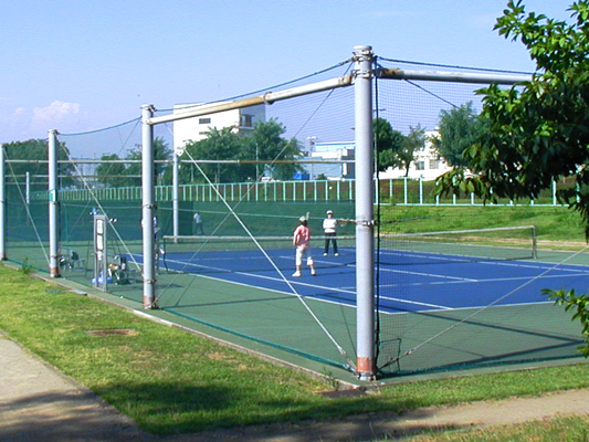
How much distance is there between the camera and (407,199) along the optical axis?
10.7 metres

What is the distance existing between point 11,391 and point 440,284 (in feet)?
44.6

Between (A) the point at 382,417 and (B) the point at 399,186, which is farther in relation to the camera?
(B) the point at 399,186

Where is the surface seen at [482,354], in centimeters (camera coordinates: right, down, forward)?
(240, 170, 1074)

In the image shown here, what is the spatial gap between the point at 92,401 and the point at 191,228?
2160 cm

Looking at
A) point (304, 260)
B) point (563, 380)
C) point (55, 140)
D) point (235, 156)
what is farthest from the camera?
point (304, 260)

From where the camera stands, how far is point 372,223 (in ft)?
29.9

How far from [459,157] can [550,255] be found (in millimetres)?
19935

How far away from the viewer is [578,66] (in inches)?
199

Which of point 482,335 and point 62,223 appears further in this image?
point 62,223

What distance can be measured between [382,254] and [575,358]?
15.2 m

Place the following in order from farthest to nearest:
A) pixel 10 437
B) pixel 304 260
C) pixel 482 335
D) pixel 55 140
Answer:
pixel 304 260 > pixel 55 140 > pixel 482 335 > pixel 10 437

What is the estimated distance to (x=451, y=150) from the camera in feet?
31.4

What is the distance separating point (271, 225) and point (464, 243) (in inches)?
208

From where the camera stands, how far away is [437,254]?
1117 inches

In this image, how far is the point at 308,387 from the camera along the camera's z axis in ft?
29.4

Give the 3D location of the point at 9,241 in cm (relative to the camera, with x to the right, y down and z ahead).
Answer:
(-932, 67, 2772)

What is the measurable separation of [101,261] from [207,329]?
631 cm

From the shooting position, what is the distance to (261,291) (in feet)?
61.6

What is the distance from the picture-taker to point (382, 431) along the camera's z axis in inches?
283

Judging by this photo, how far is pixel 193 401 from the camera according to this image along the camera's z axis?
8.23m

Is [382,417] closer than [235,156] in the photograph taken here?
Yes

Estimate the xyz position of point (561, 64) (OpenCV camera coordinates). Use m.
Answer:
(1.70, -0.99, 5.34)
